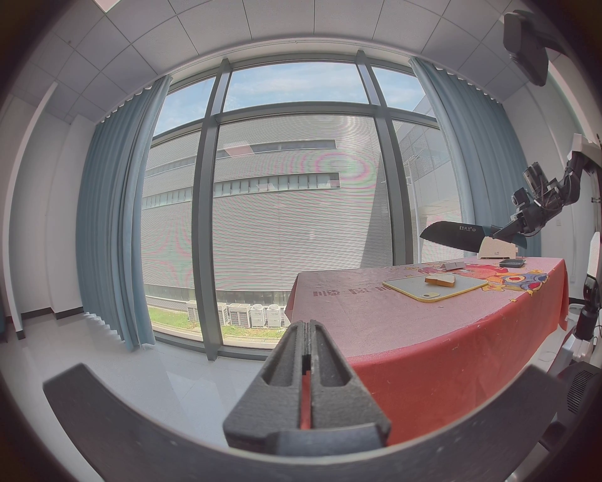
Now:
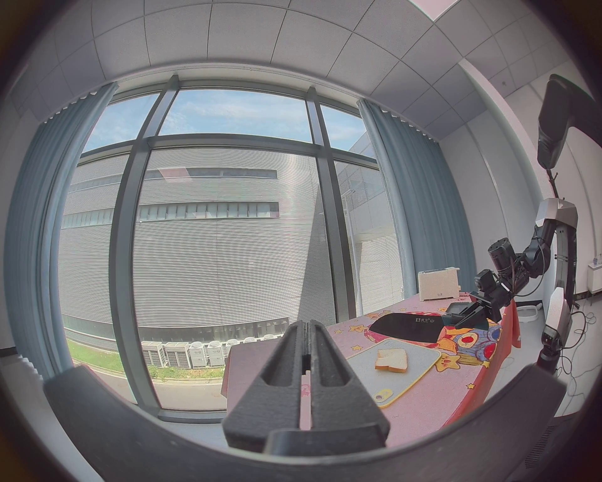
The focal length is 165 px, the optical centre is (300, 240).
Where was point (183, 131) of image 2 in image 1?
[246, 106]
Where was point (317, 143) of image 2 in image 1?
[373, 103]
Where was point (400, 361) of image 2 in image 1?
[448, 278]
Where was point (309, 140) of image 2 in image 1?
[366, 101]
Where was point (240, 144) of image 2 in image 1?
[300, 110]
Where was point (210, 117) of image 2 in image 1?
[268, 91]
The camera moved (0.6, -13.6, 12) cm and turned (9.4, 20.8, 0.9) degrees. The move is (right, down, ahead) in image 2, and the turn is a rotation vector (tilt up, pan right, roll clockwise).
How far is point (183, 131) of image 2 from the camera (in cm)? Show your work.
Same point in image 1: (246, 106)
Lens distortion: too large to triangulate
Depth: about 99.4 cm
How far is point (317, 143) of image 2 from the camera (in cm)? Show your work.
Same point in image 1: (373, 103)
Lens distortion: too large to triangulate
Depth: about 137.2 cm
